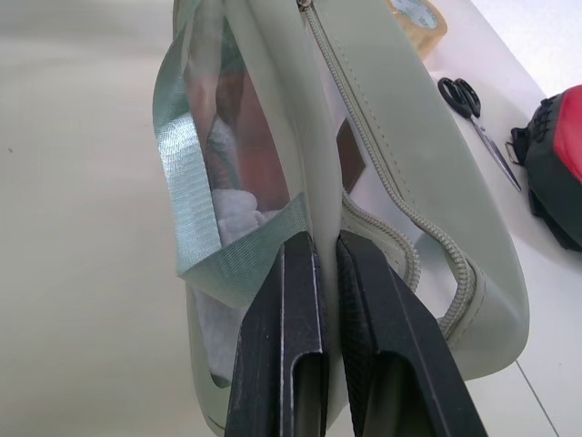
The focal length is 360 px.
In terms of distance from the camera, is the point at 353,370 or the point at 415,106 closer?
the point at 353,370

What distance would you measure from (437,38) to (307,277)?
0.483 meters

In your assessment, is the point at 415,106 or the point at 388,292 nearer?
the point at 388,292

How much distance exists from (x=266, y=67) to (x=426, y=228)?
67 millimetres

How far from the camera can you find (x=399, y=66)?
0.451ft

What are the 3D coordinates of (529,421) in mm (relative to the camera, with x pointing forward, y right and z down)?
(257, 175, 147)

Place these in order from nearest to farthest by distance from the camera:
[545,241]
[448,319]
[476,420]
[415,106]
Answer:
[476,420] → [448,319] → [415,106] → [545,241]

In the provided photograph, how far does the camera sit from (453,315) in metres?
0.091

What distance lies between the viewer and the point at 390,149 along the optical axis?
0.121m

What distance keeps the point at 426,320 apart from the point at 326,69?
99 mm

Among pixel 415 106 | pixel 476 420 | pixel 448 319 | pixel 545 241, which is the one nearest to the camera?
pixel 476 420

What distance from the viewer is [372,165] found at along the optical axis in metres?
0.118

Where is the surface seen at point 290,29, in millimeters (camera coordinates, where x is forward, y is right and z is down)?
(106, 1, -56)

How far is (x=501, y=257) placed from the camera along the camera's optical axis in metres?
0.110

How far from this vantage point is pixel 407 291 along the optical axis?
69 mm

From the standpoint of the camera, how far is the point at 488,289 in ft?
0.310

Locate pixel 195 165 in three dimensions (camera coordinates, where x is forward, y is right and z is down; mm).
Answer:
(171, -44, -25)

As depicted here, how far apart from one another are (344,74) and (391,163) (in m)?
0.038

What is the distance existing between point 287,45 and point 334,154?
0.116 feet

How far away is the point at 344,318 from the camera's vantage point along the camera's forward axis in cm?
7.5

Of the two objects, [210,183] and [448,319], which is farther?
[210,183]

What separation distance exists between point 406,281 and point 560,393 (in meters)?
0.282

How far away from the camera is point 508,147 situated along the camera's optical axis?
45.2cm
